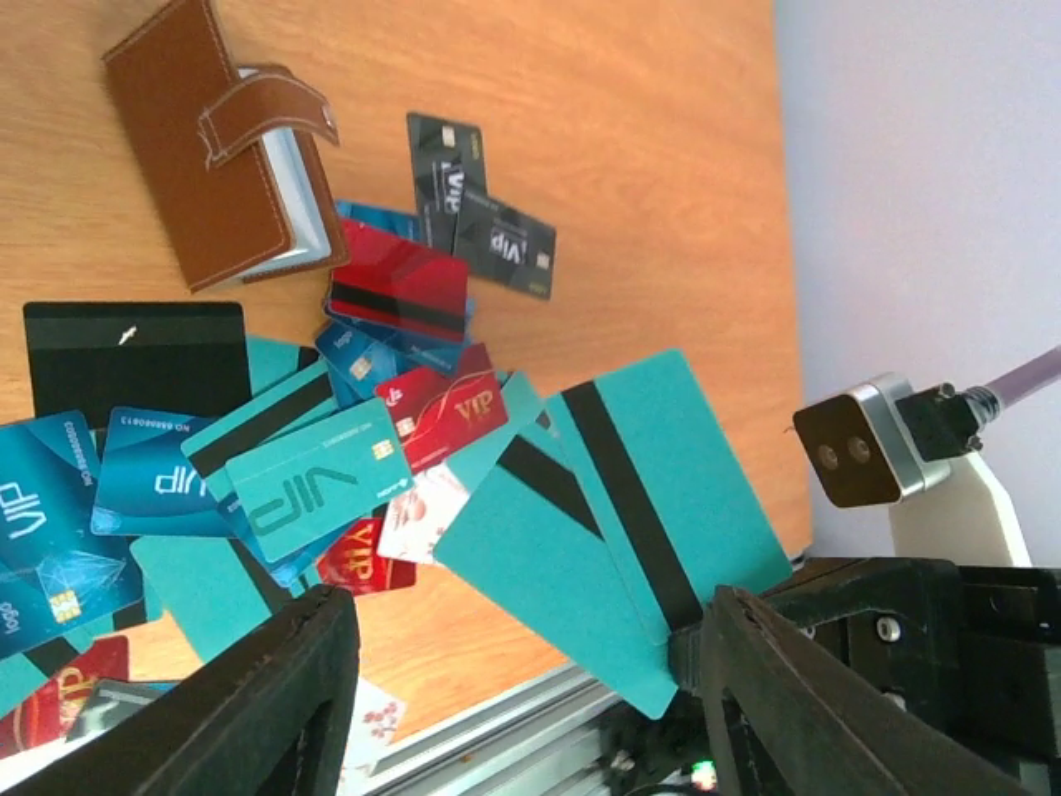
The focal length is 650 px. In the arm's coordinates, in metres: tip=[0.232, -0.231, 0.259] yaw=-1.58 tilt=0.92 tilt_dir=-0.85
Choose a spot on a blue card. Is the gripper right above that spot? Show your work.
Blue card: at (68, 576)
Going straight down, the gripper lands at: (124, 512)
Gap right in the image: about -0.018 m
Gap up in the image: about -0.024 m
Image right, in the arm's axes = (cos(yaw), sin(yaw)) = (cos(-1.58), sin(-1.58)) = (-0.009, -1.000)
Image up, in the arm's axes = (-sin(yaw), cos(yaw)) = (1.000, -0.009)
Move = gap right * image right + gap up * image up = -0.018 * (-0.009, -1.000) + (-0.024) * (1.000, -0.009) = (-0.024, 0.018) m
Goal = tip + move = (0.232, -0.231) + (-0.024, 0.018) = (0.208, -0.213) m
Distance to move = sqrt((-0.024)^2 + 0.018^2) = 0.030 m
Lined up (within 0.02 m)? 0.030 >= 0.02, so no
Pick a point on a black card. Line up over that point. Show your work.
Black card: at (506, 247)
Going straight down, the gripper lands at: (124, 512)
Gap right in the image: about 0.207 m
Gap up in the image: about 0.164 m
Image right, in the arm's axes = (cos(yaw), sin(yaw)) = (cos(-1.58), sin(-1.58)) = (-0.009, -1.000)
Image up, in the arm's axes = (-sin(yaw), cos(yaw)) = (1.000, -0.009)
Move = gap right * image right + gap up * image up = 0.207 * (-0.009, -1.000) + 0.164 * (1.000, -0.009) = (0.162, -0.208) m
Goal = tip + move = (0.232, -0.231) + (0.162, -0.208) = (0.394, -0.439) m
Distance to move = sqrt(0.162^2 + (-0.208)^2) = 0.264 m
Already lined up (within 0.02 m)? 0.264 >= 0.02, so no
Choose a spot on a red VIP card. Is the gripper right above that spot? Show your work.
Red VIP card: at (440, 413)
Going straight down, the gripper lands at: (124, 512)
Gap right in the image: about 0.155 m
Gap up in the image: about 0.051 m
Image right, in the arm's axes = (cos(yaw), sin(yaw)) = (cos(-1.58), sin(-1.58)) = (-0.009, -1.000)
Image up, in the arm's axes = (-sin(yaw), cos(yaw)) = (1.000, -0.009)
Move = gap right * image right + gap up * image up = 0.155 * (-0.009, -1.000) + 0.051 * (1.000, -0.009) = (0.050, -0.155) m
Goal = tip + move = (0.232, -0.231) + (0.050, -0.155) = (0.282, -0.386) m
Distance to move = sqrt(0.050^2 + (-0.155)^2) = 0.163 m
Lined up (within 0.02 m)? 0.163 >= 0.02, so no
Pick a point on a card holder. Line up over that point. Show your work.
Card holder: at (219, 131)
Going straight down, the gripper lands at: (124, 512)
Gap right in the image: about 0.011 m
Gap up in the image: about 0.152 m
Image right, in the arm's axes = (cos(yaw), sin(yaw)) = (cos(-1.58), sin(-1.58)) = (-0.009, -1.000)
Image up, in the arm's axes = (-sin(yaw), cos(yaw)) = (1.000, -0.009)
Move = gap right * image right + gap up * image up = 0.011 * (-0.009, -1.000) + 0.152 * (1.000, -0.009) = (0.152, -0.012) m
Goal = tip + move = (0.232, -0.231) + (0.152, -0.012) = (0.384, -0.243) m
Distance to move = sqrt(0.152^2 + (-0.012)^2) = 0.152 m
Already lined up (within 0.02 m)? 0.152 >= 0.02, so no
